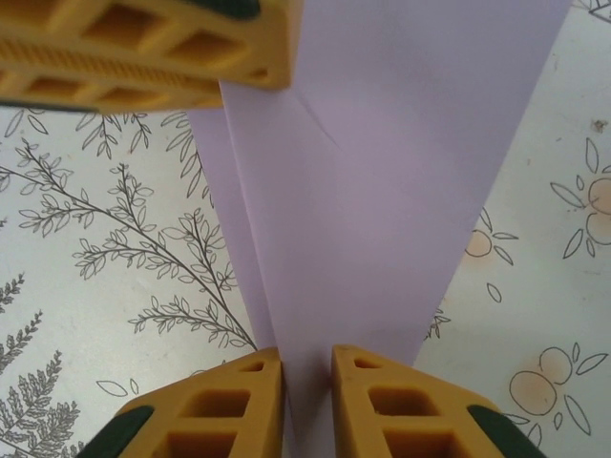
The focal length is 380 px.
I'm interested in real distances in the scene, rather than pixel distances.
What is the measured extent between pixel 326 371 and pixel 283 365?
2.0 cm

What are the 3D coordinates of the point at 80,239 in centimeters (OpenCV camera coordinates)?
(-6.7, 0.4, 11.2)

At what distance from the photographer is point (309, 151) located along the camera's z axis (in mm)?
107

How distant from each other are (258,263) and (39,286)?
6.5 centimetres

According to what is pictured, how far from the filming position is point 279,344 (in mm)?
102

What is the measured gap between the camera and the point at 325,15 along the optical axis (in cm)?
11.3

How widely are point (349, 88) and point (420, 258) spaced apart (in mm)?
53

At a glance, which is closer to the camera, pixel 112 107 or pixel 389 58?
pixel 112 107

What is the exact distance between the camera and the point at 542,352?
4.09 inches

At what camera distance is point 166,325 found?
107mm

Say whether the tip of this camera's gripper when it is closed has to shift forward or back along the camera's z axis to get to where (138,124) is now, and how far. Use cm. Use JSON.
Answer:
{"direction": "forward", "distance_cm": 2.3}

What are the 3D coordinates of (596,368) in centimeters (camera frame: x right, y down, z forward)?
(8.0, 3.9, 10.3)

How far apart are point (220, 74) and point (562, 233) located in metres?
0.10

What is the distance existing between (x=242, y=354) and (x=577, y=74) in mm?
131

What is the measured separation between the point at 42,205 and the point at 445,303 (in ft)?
0.40

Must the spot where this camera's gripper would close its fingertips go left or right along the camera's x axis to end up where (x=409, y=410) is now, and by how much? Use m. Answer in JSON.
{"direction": "right", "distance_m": 0.020}

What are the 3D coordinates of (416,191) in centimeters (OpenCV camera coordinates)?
(3.2, -1.1, 10.8)

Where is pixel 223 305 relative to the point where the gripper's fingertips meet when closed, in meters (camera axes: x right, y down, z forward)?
(-0.024, -0.012, 0.014)

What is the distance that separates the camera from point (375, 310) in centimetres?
10.3

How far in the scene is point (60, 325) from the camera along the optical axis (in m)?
0.11

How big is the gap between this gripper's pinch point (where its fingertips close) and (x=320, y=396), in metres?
0.01

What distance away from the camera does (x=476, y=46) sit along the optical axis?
0.11 metres

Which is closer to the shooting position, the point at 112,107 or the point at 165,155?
the point at 112,107

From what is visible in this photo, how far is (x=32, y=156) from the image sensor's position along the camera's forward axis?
11.6 cm

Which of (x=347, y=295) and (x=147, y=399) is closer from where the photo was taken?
(x=147, y=399)
